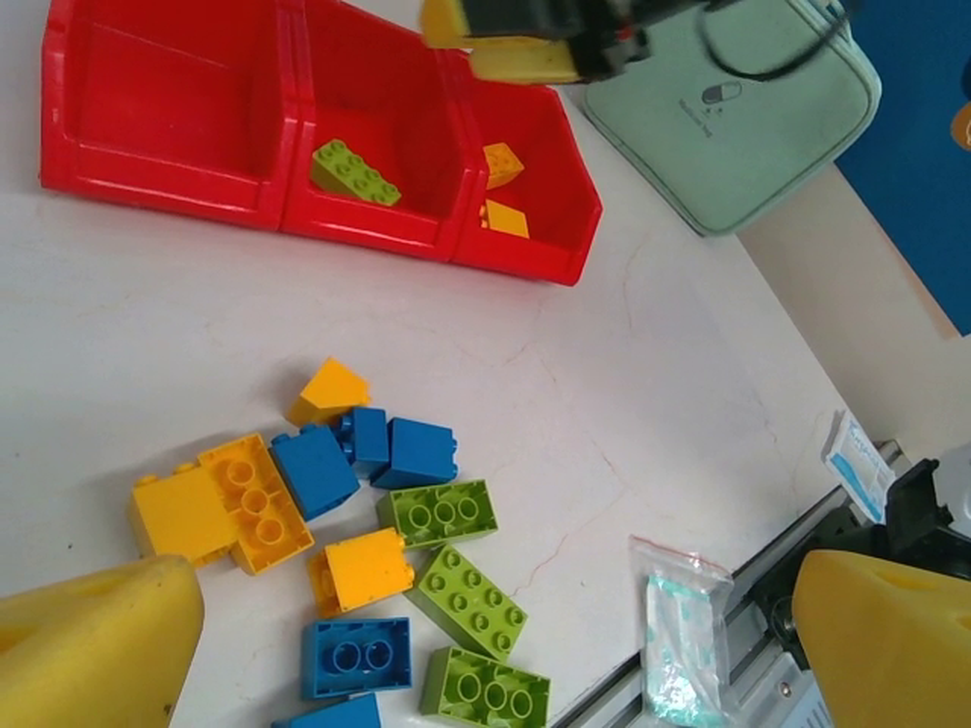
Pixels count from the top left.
In a mirrored copy of the camera image, which side of the green brick located at x=471, y=689 would the blue brick located at x=319, y=476 appear on: left or right? Answer in JSON.

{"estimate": "right"}

If the blue brick located at x=319, y=476 were exchanged with the green brick located at x=471, y=689, would the blue brick located at x=319, y=476 have to travel leftward in the camera's view? Answer in JSON.

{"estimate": "no"}

